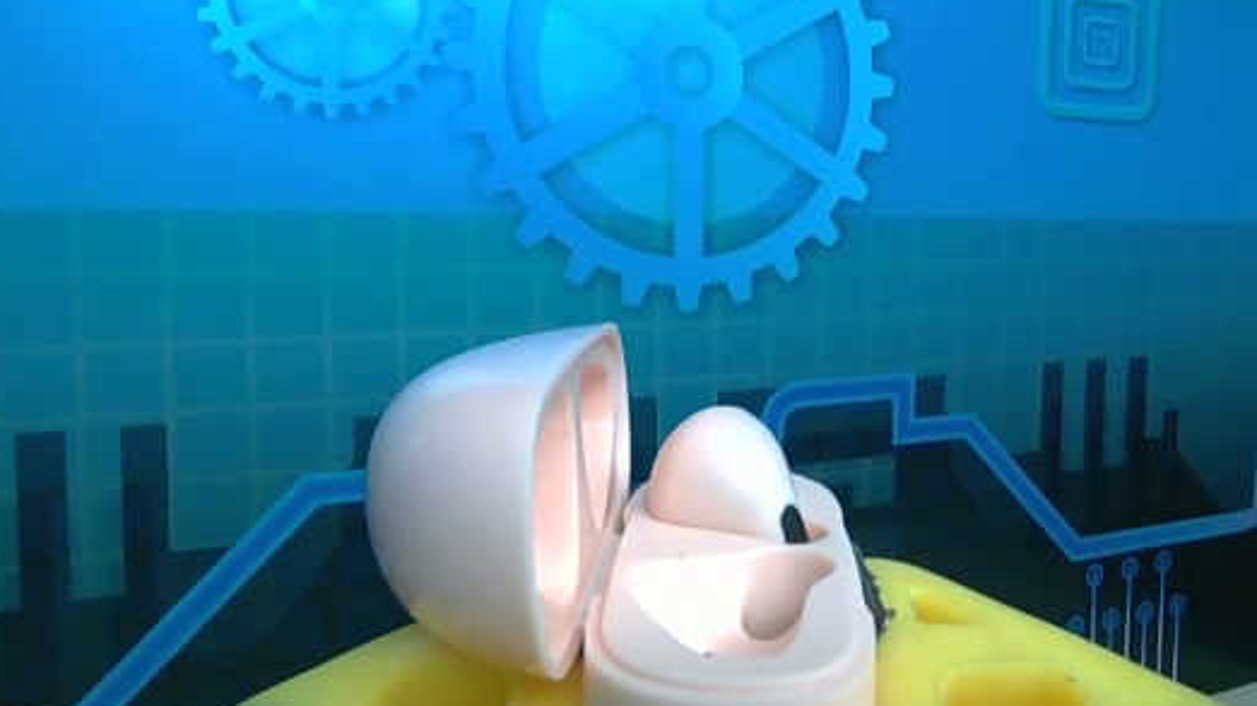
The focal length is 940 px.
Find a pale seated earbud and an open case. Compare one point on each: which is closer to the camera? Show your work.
Pale seated earbud: pixel (730, 507), depth ~ 8.2 cm
Open case: pixel (730, 687), depth ~ 5.7 cm
Depths: 5.7 < 8.2
Closer to the camera: open case
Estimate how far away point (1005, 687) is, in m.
0.068
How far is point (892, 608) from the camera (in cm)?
7.6
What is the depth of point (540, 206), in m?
0.542
